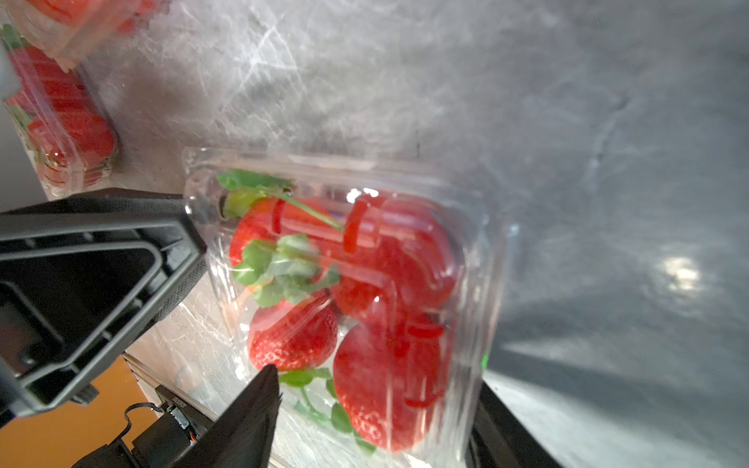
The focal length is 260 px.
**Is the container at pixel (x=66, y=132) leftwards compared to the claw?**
Yes

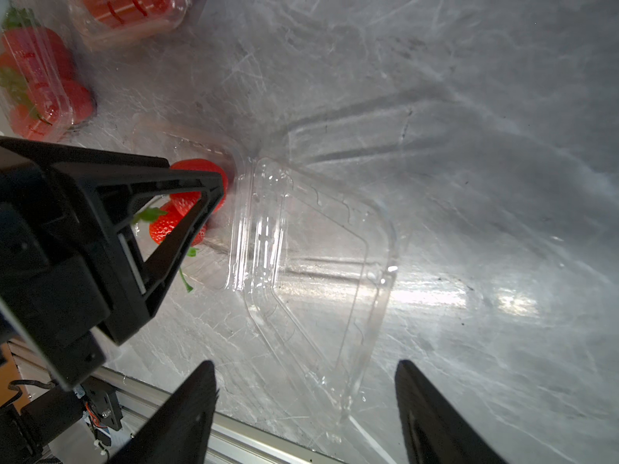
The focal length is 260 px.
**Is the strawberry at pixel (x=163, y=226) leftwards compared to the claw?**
Yes

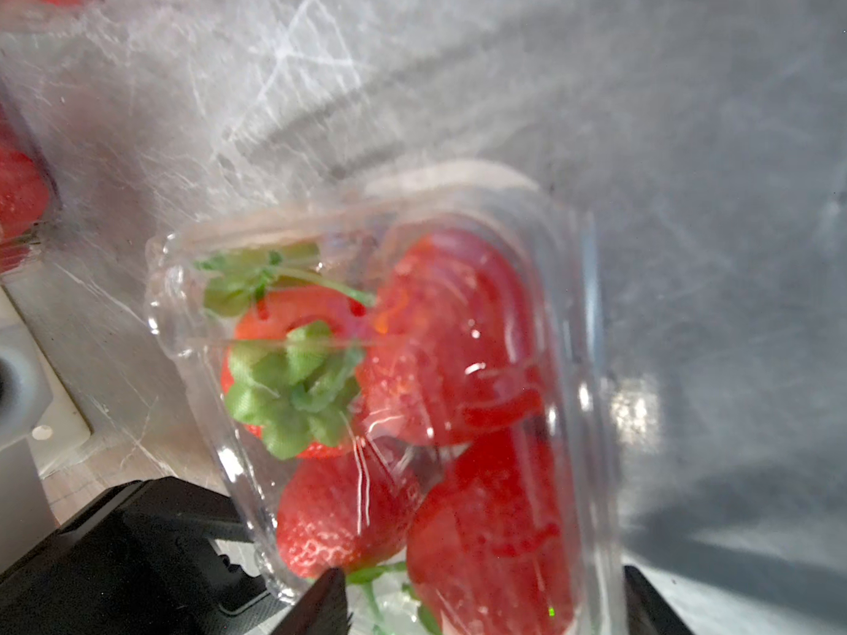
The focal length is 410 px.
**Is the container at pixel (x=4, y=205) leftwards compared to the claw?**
Yes

